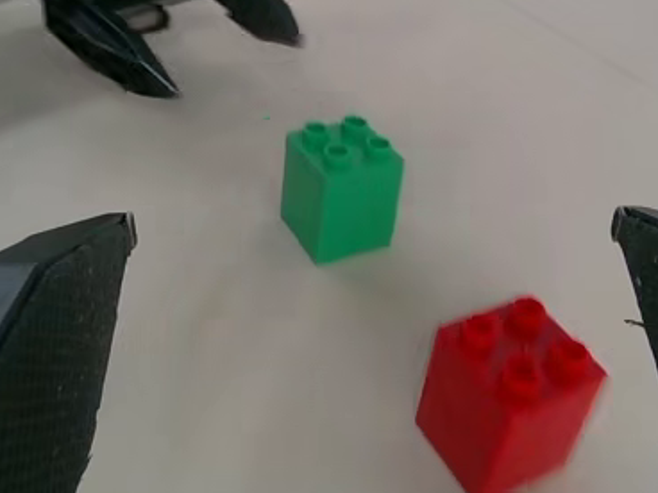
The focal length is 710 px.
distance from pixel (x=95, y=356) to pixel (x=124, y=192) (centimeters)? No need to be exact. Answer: They're about 22 centimeters apart.
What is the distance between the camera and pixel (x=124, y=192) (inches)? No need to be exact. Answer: 12 inches or so.
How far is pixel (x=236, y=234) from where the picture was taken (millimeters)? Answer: Estimated at 288 millimeters.
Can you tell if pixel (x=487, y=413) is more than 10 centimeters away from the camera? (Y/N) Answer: Y
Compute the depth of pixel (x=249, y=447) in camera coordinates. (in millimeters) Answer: The camera is 215 millimeters from pixel (x=249, y=447).
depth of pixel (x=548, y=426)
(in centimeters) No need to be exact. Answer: Its depth is about 19 centimeters.
